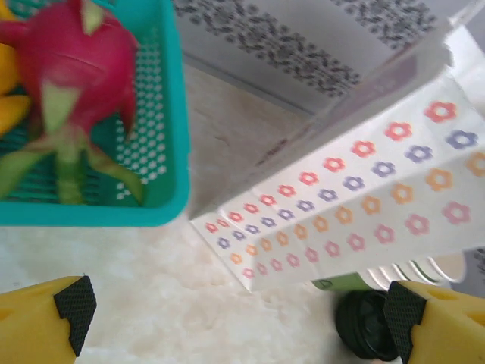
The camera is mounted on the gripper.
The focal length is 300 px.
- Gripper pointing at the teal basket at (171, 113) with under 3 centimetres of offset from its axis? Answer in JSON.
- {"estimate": false}
